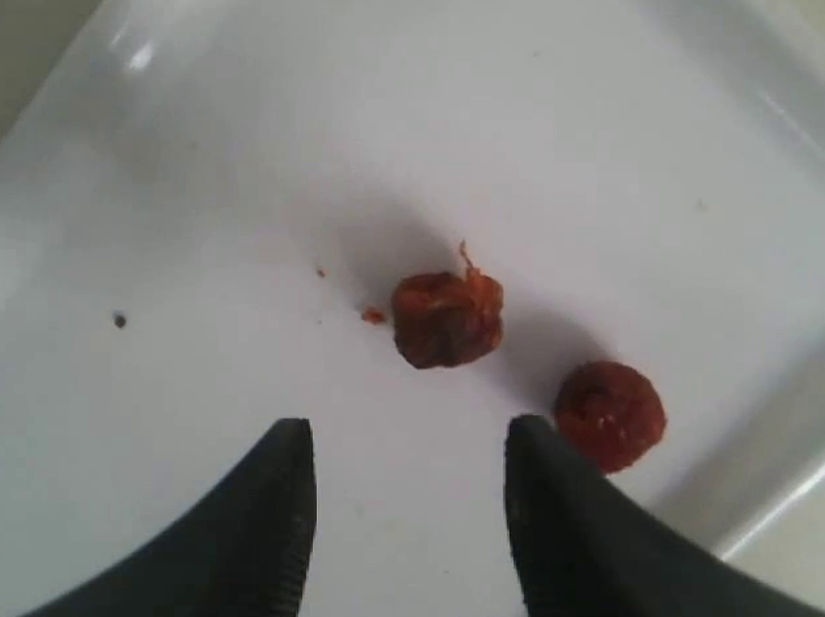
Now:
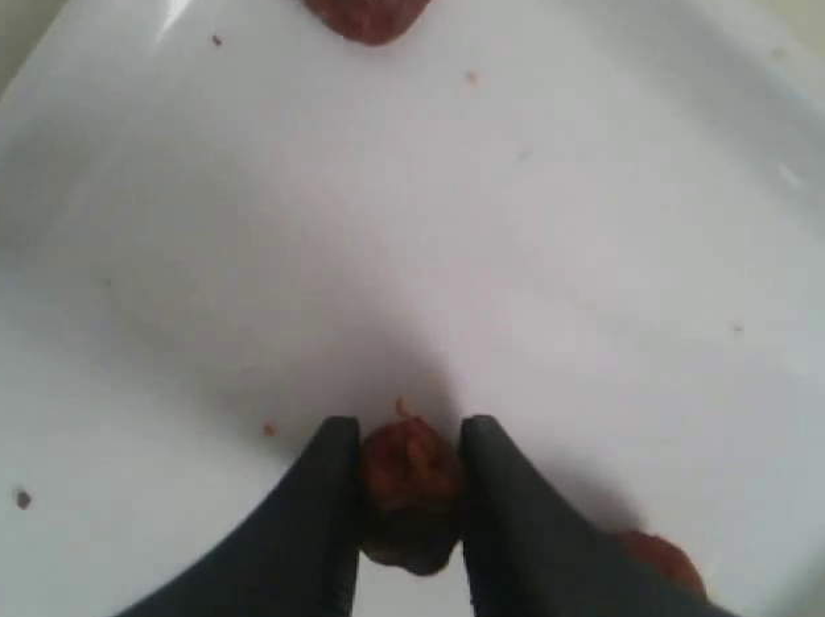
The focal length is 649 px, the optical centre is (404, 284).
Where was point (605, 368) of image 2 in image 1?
[596, 234]
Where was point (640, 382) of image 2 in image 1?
[624, 247]
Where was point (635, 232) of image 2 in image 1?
[628, 123]
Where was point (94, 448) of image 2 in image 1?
[182, 283]
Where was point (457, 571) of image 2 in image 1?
[467, 394]
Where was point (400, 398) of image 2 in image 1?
[430, 253]
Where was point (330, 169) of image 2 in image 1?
[384, 59]
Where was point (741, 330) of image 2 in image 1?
[707, 207]
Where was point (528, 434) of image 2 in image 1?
[531, 286]
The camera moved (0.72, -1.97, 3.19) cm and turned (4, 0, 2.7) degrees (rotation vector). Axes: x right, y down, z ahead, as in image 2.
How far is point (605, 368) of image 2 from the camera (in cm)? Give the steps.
Match in image 1: (596, 234)
Lens distortion: small
With the camera's turn undone = (596, 234) rotated by (-4, 0, -2.7) degrees = (594, 270)
Disparity in y = 270 − 368 = -98 px
Pixels from centre = 270 − 284 = -14 px
Depth = (focal length × move down − pixels from centre × move ahead) / disparity = (649 × (-1.97) − (-14) × 3.19) / (-98) = (-1278.53 − (-44.66)) / (-98) = -1233.87 / (-98) = 12.6 cm
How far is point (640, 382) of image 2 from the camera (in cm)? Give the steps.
Match in image 1: (624, 247)
Lens distortion: small
With the camera's turn undone = (624, 247) rotated by (-4, 0, -2.7) degrees = (623, 282)
Disparity in y = 282 − 382 = -100 px
Pixels from centre = 282 − 284 = -2 px
Depth = (focal length × move down − pixels from centre × move ahead) / disparity = (649 × (-1.97) − (-2) × 3.19) / (-100) = (-1278.53 − (-6.38)) / (-100) = -1272.15 / (-100) = 12.7 cm
